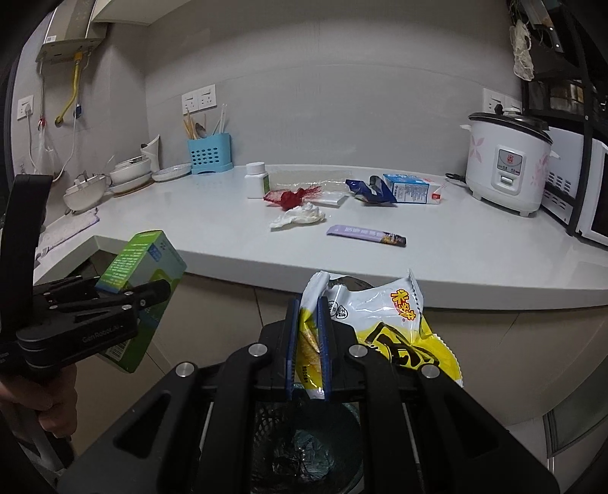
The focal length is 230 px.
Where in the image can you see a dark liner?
(308, 452)

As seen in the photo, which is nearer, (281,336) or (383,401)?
(383,401)

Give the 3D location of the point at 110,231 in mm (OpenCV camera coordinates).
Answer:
(-426, -35, 364)

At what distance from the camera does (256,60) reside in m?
0.571

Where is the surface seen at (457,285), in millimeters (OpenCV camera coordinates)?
(156, 40, 211)

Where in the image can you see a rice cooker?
(507,161)

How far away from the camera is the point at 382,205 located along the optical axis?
0.397 meters

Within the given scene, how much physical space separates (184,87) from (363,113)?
27.18 inches

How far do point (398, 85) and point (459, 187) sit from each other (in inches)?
13.53

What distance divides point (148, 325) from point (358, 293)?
16.3 centimetres

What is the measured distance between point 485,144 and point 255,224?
0.509 metres

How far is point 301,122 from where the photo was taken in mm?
659

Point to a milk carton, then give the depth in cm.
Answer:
(412, 189), 39.3 cm

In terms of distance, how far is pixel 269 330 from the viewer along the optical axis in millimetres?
91

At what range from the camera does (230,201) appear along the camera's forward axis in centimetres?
44.1

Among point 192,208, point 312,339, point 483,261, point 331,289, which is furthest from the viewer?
point 192,208

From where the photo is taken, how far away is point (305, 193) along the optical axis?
395mm

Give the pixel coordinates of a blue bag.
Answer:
(367, 190)

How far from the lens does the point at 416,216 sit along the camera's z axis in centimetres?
35.7

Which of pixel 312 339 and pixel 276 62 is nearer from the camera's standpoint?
pixel 312 339

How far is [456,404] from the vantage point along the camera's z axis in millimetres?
48
